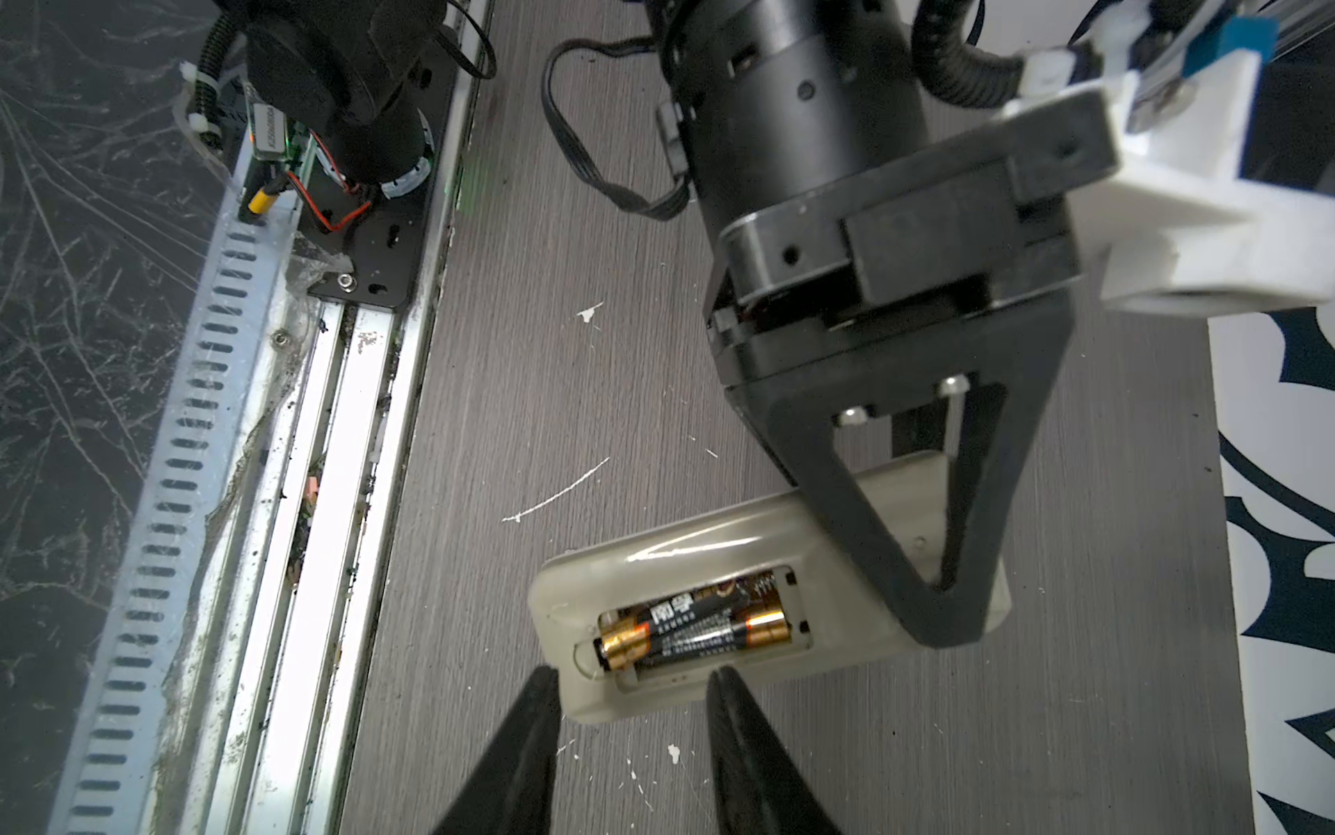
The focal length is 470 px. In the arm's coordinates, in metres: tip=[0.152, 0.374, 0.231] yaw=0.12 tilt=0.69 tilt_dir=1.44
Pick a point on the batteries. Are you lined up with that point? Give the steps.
Batteries: pixel (694, 628)
Going straight down, the gripper lands at: (607, 647)
Gap right in the image ≈ 0.024 m
Gap up in the image ≈ 0.004 m
Image right, in the arm's axes = (cos(yaw), sin(yaw)) = (cos(0.12), sin(0.12)) = (0.993, 0.120)
Image up, in the arm's axes = (-sin(yaw), cos(yaw)) = (-0.120, 0.993)
Move = gap right × image right + gap up × image up = 0.024 × (0.993, 0.120) + 0.004 × (-0.120, 0.993) = (0.023, 0.007) m
Goal = tip + move = (0.152, 0.374) + (0.023, 0.007) = (0.175, 0.381) m
Distance to move = √(0.023² + 0.007²) = 0.024 m
Lined up (within 0.02 m)? 0.024 ≥ 0.02, so no
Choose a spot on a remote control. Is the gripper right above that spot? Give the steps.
Remote control: pixel (708, 550)
Going straight down, the gripper lands at: (607, 647)
Gap right in the image ≈ 0.026 m
Gap up in the image ≈ 0.024 m
Image right, in the arm's axes = (cos(yaw), sin(yaw)) = (cos(0.12), sin(0.12)) = (0.993, 0.120)
Image up, in the arm's axes = (-sin(yaw), cos(yaw)) = (-0.120, 0.993)
Move = gap right × image right + gap up × image up = 0.026 × (0.993, 0.120) + 0.024 × (-0.120, 0.993) = (0.023, 0.027) m
Goal = tip + move = (0.152, 0.374) + (0.023, 0.027) = (0.175, 0.401) m
Distance to move = √(0.023² + 0.027²) = 0.035 m
Lined up (within 0.02 m)? 0.035 ≥ 0.02, so no
